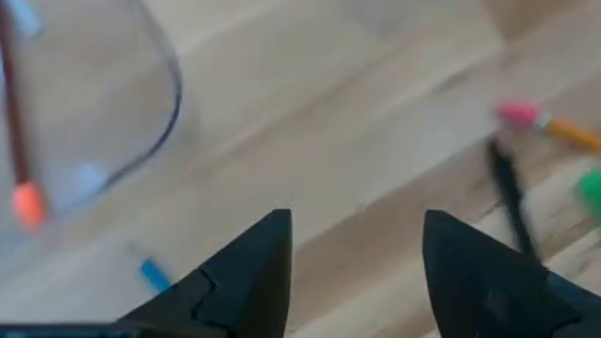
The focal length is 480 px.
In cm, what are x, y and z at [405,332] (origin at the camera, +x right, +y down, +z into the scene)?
(6.6, 10.2, 29.5)

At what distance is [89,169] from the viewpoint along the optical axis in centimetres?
28.6

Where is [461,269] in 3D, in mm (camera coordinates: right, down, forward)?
(28, 18, 83)

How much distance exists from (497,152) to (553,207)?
0.05m

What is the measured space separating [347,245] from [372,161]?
0.176ft

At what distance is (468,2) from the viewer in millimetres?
298

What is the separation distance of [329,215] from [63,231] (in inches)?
6.20

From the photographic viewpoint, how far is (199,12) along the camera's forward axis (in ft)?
0.95

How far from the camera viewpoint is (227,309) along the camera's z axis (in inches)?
2.52

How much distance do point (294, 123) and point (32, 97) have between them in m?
0.16

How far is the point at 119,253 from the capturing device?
0.29 metres

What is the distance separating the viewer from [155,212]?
0.29m

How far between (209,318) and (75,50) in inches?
10.68

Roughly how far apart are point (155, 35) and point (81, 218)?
11.8 centimetres

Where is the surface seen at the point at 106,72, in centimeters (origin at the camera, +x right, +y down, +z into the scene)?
(-11.6, -5.8, 28.7)

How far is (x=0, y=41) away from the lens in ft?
0.93

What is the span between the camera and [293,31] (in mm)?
292

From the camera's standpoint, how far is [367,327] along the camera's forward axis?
29.3 cm
